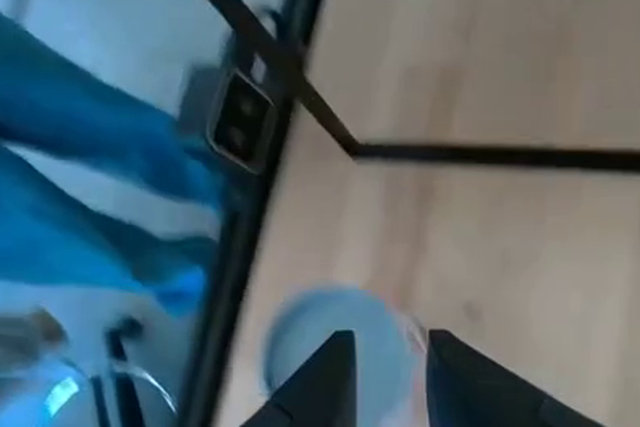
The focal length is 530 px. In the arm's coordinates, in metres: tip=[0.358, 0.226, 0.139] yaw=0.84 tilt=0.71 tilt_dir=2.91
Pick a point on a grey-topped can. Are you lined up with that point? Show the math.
Grey-topped can: pixel (382, 345)
Where the gripper would land if it went straight down: (498, 378)
Offset right in the picture ≈ -0.036 m
Offset up in the picture ≈ 0.011 m
Picture right, in the arm's axes = (cos(yaw), sin(yaw)) = (cos(0.84), sin(0.84)) = (0.667, 0.745)
Picture up, in the arm's axes = (-sin(yaw), cos(yaw)) = (-0.745, 0.667)
Move = offset right × picture right + offset up × picture up = -0.036 × (0.667, 0.745) + 0.011 × (-0.745, 0.667) = (-0.032, -0.019) m
New position = tip + move = (0.358, 0.226) + (-0.032, -0.019) = (0.326, 0.207) m
Length of the move = √((-0.032)² + (-0.019)²) = 0.037 m
Lined up (within 0.02 m)? 0.037 ≥ 0.02, so no
